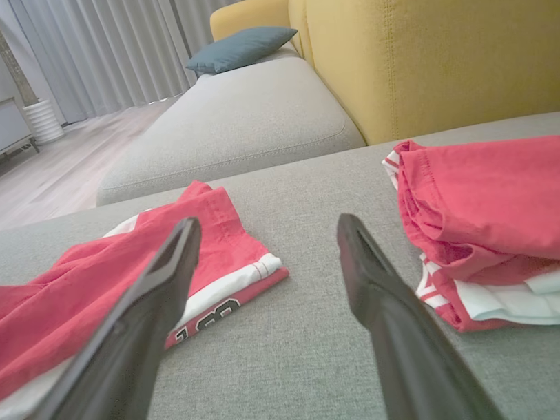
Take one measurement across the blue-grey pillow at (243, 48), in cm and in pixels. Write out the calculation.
True span ≈ 55.2 cm
Edge pixels: (193, 70), (291, 28)
Span in pixels = √((291 - 193)² + (70 - 28)²) = 107 px
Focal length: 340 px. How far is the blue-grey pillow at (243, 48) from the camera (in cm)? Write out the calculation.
Distance = focal length × true span / span in pixels = 340 × 55.2 / 107 = 175.4 cm
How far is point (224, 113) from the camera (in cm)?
79.6
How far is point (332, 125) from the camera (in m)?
0.661
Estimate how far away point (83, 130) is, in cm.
334.9
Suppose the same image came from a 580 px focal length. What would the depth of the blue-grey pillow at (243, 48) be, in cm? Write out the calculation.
Distance = focal length × true span / span in pixels = 580 × 55.2 / 107 = 299.2 cm
